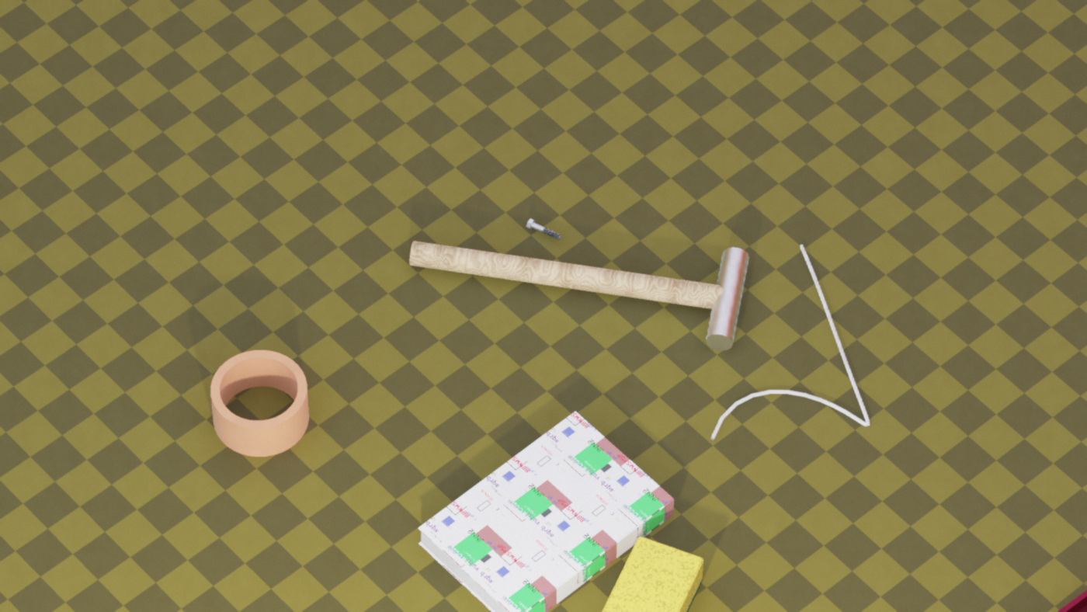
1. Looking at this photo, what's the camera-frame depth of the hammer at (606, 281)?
14.3 feet
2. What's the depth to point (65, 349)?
14.2 feet
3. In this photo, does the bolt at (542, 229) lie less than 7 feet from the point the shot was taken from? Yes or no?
no
